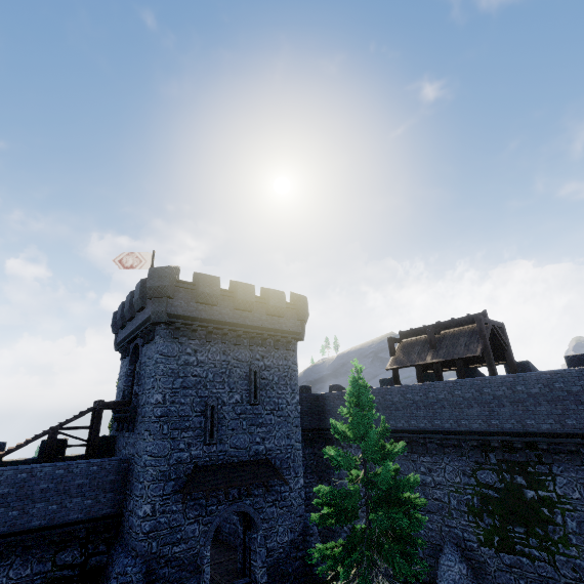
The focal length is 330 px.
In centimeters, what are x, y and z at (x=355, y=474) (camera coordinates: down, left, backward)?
(799, -269, -1456)

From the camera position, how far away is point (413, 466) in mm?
20022

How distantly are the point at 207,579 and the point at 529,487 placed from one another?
1566 cm

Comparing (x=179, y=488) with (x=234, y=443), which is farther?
(x=234, y=443)

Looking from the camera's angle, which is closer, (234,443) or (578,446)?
(578,446)

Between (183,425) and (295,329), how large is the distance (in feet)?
31.8

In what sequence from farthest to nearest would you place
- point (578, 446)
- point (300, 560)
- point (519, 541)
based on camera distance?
point (300, 560)
point (519, 541)
point (578, 446)

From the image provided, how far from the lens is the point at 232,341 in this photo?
2072 cm

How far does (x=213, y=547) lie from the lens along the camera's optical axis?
22454mm

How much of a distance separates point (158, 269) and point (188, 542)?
45.7ft

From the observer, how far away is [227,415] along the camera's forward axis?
19136 millimetres

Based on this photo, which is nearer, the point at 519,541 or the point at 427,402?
the point at 519,541

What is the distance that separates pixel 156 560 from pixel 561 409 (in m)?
19.3

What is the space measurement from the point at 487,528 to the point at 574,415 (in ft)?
23.2

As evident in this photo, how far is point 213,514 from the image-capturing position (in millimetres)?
17075

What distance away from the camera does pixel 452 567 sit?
16787mm

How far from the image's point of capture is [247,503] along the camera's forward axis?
1833cm

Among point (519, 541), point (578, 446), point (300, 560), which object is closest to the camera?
point (578, 446)

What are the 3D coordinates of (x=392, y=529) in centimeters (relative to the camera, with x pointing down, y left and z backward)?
(872, -366, -1236)

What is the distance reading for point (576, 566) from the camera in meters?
14.0

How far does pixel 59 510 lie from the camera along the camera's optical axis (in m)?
15.7

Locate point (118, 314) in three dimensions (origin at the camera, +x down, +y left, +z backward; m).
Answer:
(1.74, 13.11, -24.18)

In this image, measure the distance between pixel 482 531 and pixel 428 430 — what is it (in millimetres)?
4790
